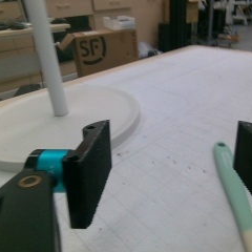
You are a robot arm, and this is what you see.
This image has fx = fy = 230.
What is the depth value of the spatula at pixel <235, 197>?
roughly 17.1 cm

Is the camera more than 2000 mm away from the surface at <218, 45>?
yes

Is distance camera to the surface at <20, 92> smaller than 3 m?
yes

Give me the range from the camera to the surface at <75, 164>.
roughly 7.3 cm

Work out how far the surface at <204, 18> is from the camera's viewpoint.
roughly 344.8 cm

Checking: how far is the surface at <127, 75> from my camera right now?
roughly 47.8 cm

